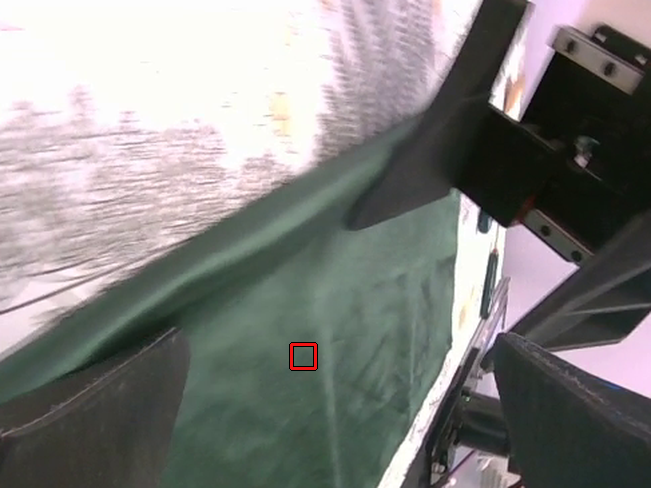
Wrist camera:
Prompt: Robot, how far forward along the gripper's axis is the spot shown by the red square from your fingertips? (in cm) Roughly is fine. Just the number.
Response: 4

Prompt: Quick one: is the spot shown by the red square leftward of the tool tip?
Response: yes

